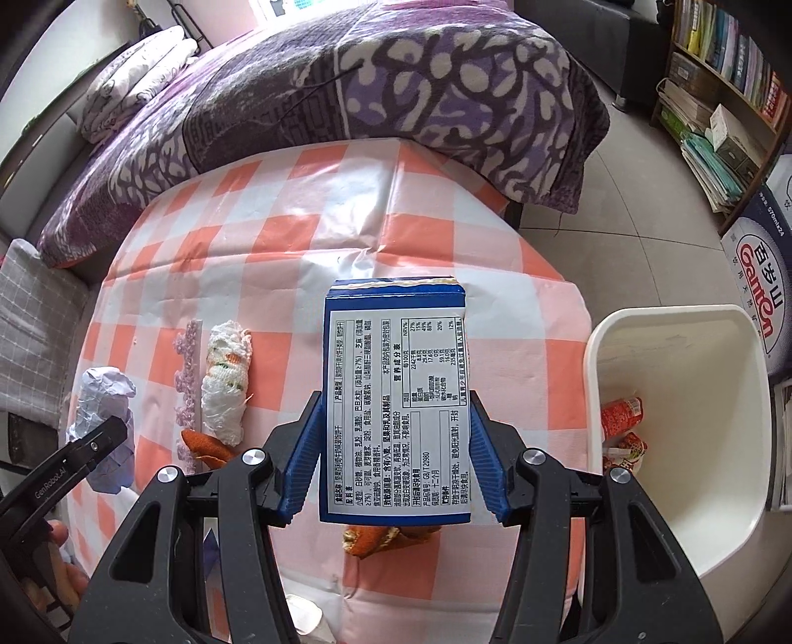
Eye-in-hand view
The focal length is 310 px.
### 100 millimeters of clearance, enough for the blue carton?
Yes

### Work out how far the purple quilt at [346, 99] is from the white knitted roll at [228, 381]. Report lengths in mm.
322 millimeters

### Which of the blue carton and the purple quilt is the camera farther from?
The purple quilt

